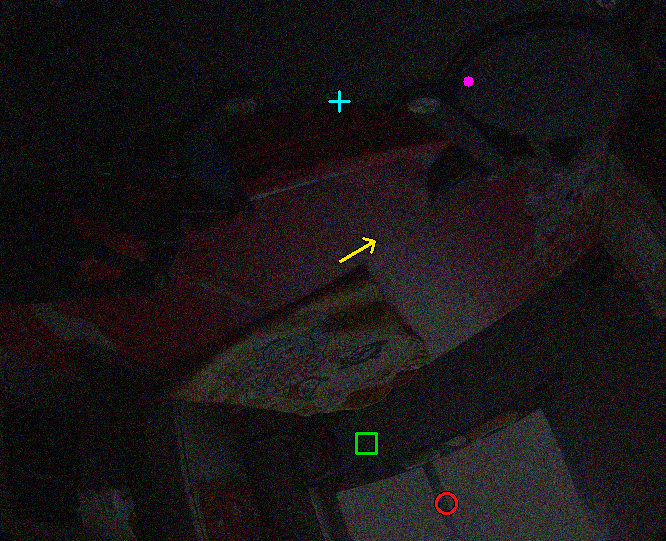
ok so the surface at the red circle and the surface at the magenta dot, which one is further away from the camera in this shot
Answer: the surface at the red circle
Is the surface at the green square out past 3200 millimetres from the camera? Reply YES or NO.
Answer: NO
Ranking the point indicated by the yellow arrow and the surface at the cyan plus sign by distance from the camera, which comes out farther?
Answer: the point indicated by the yellow arrow
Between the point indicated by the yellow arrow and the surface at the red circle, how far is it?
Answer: about 1616 millimetres
